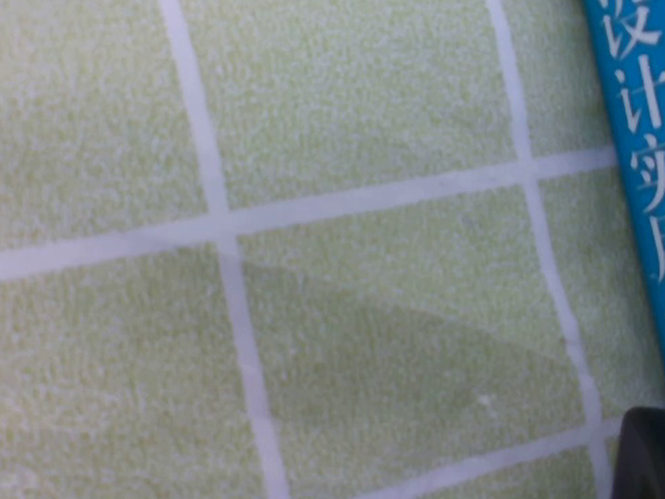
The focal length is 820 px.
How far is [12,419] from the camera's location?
0.096 m

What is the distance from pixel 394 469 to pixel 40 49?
0.069 metres

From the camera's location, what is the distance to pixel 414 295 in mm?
113

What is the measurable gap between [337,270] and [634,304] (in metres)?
0.048

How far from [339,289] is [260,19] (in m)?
0.037

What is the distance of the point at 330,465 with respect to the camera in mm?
107

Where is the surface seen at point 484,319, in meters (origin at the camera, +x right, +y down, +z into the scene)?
(0.022, 0.010, 0.116)

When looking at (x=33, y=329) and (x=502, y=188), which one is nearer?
(x=33, y=329)

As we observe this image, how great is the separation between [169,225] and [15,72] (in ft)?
0.082

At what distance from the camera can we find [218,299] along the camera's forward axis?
0.343ft

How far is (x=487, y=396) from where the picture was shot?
0.115 meters

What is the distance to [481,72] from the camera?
12.1 centimetres

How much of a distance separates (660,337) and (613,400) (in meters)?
0.011

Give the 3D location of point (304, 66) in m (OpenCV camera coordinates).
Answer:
(-0.004, -0.025, 0.112)

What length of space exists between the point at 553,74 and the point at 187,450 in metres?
0.076

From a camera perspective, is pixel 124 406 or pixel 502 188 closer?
pixel 124 406

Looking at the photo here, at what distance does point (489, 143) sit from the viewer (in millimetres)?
120

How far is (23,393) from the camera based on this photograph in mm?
96

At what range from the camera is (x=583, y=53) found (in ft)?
0.417

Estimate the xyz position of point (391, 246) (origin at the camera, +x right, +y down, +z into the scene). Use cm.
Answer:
(0.8, 0.0, 11.3)
